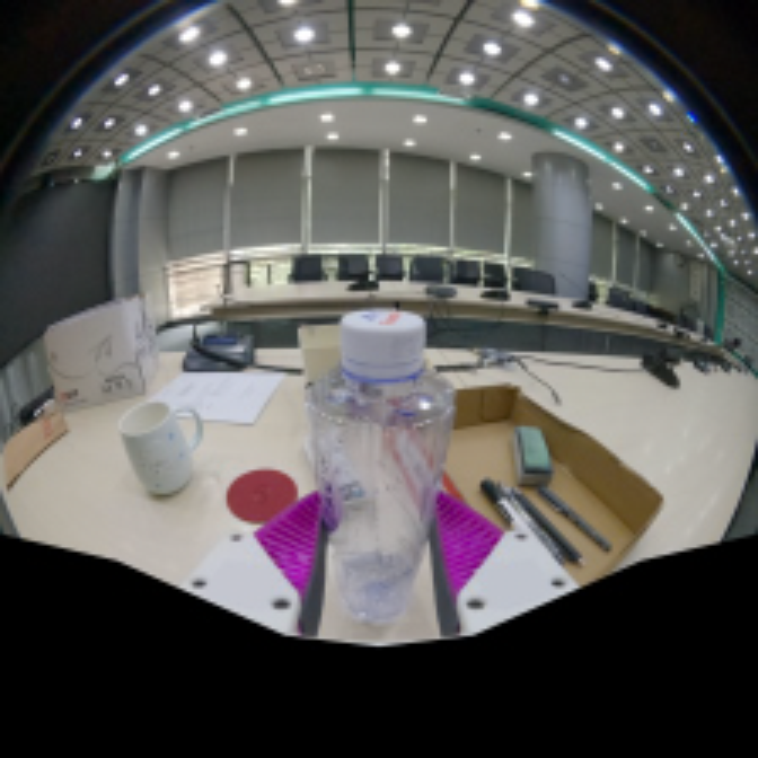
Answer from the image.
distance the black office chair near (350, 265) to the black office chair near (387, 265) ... 63.3 cm
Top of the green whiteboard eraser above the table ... 3.8 cm
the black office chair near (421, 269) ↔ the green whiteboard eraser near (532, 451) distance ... 468.0 cm
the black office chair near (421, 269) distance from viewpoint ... 461.0 cm
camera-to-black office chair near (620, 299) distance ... 299.9 cm
